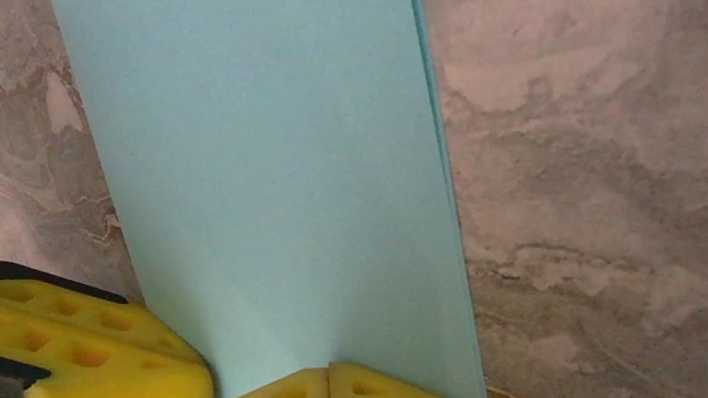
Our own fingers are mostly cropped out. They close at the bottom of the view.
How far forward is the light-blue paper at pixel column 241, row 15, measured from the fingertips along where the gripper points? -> 2.2 centimetres
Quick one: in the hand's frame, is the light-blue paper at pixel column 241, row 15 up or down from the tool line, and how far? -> up: 6.2 centimetres
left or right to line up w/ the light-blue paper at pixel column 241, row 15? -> left
